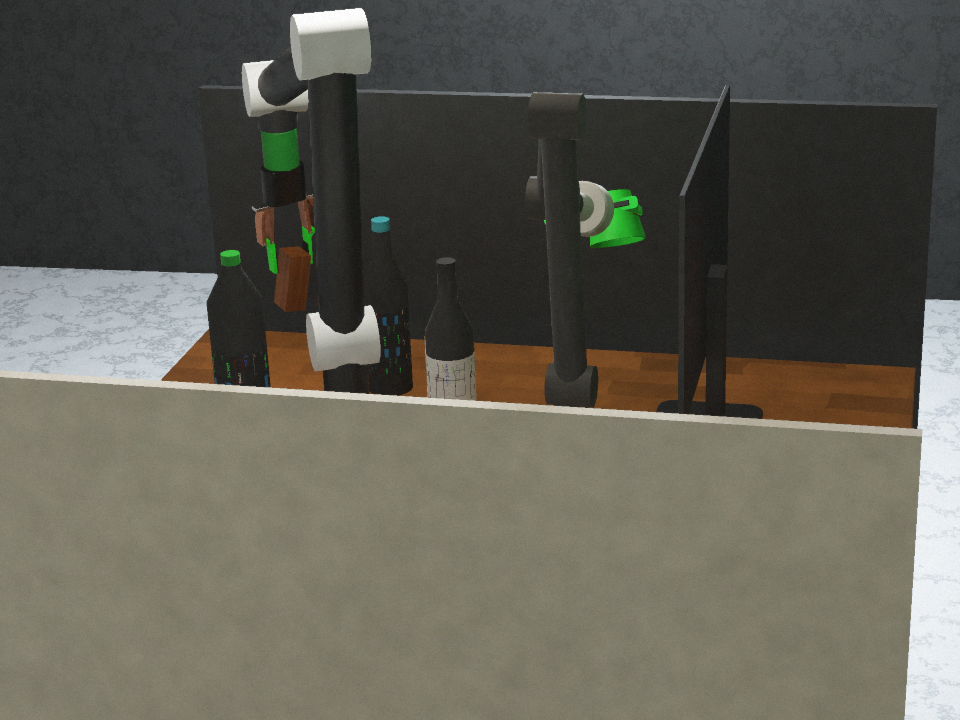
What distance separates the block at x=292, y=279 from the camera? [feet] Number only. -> 10.9
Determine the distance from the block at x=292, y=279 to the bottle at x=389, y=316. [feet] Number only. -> 1.0
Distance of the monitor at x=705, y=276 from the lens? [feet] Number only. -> 9.2
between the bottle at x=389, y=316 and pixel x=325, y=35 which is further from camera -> bottle at x=389, y=316
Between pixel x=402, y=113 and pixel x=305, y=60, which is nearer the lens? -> pixel x=305, y=60
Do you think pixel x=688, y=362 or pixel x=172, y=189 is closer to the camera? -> pixel x=688, y=362
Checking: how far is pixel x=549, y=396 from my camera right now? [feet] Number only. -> 9.1
